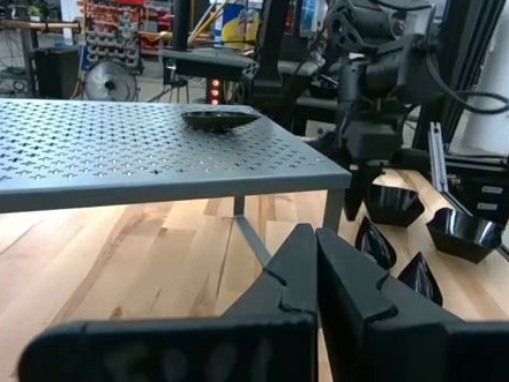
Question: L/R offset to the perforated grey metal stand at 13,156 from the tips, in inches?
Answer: 7.2 in to the left

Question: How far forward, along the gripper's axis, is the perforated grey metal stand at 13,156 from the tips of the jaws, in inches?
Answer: 5.0 in

